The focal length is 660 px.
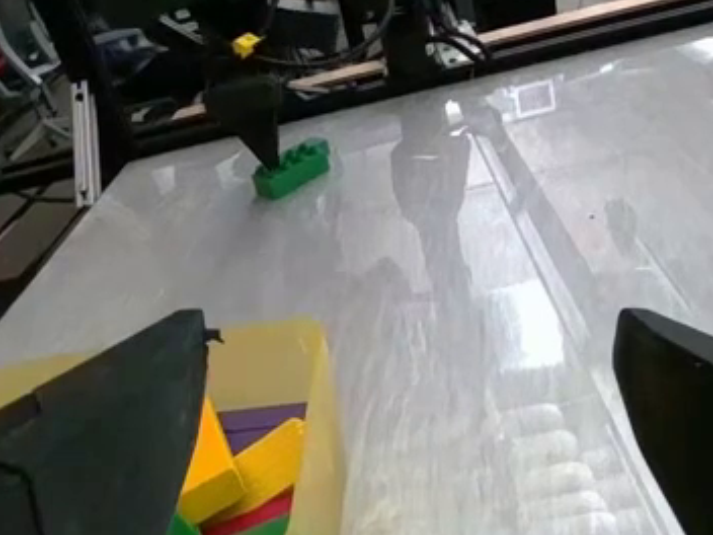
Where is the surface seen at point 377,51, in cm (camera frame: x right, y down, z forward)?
(2.7, -27.1, 82.5)

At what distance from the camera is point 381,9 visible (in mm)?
681

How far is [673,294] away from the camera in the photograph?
1.184ft

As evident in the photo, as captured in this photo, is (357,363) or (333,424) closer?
(333,424)

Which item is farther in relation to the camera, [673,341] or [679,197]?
[679,197]

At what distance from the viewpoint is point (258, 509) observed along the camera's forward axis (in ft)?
0.837

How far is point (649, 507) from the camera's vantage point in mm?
264

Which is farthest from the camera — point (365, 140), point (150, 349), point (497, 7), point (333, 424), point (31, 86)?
point (31, 86)

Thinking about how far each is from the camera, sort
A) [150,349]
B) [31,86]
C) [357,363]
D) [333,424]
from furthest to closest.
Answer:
[31,86]
[357,363]
[333,424]
[150,349]

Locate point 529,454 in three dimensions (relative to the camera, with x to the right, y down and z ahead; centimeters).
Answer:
(7.6, 8.2, 29.9)

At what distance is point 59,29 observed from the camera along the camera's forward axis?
0.727 metres

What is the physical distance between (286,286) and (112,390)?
0.390 m

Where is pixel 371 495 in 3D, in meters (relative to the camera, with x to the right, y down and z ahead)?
(0.007, 0.101, 0.301)

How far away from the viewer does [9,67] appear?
3.501 meters

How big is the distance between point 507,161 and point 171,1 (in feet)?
0.941

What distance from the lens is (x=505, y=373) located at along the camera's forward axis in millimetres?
344

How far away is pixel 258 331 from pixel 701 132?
1.275 ft

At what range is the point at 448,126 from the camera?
637 mm

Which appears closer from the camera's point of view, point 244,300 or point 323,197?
point 244,300

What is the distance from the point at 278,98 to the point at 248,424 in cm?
25.9

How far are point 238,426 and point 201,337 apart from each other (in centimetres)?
21.5

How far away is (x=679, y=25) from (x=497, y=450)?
60.3 cm

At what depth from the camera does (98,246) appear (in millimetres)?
607
